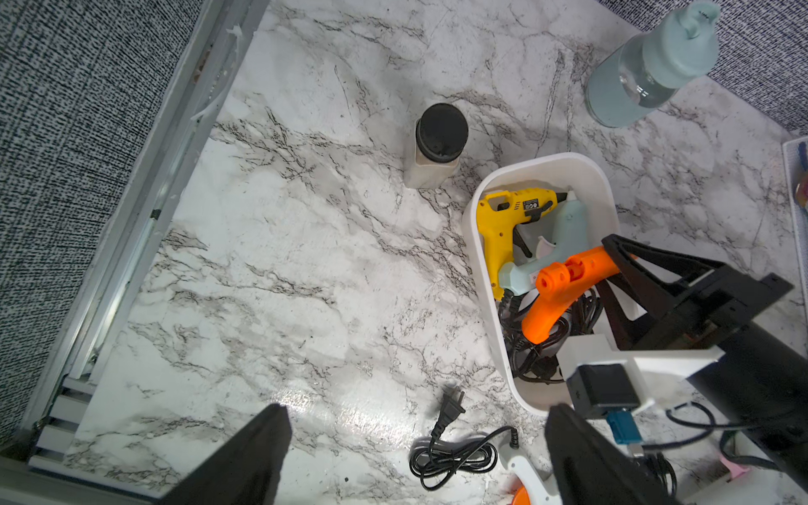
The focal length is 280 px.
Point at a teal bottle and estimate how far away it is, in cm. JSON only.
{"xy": [666, 57], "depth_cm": 27.5}
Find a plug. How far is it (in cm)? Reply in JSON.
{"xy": [453, 409], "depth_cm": 32.2}
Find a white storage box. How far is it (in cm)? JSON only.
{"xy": [568, 171], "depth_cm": 30.7}
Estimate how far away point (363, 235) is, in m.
0.321
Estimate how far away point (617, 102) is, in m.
0.327
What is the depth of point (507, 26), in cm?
35.1
